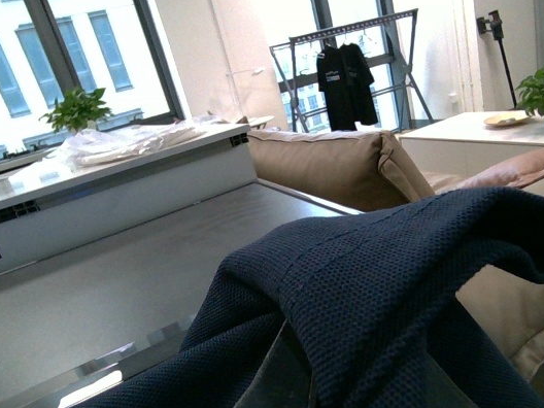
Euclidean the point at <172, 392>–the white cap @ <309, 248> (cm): no white cap in view
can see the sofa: yes
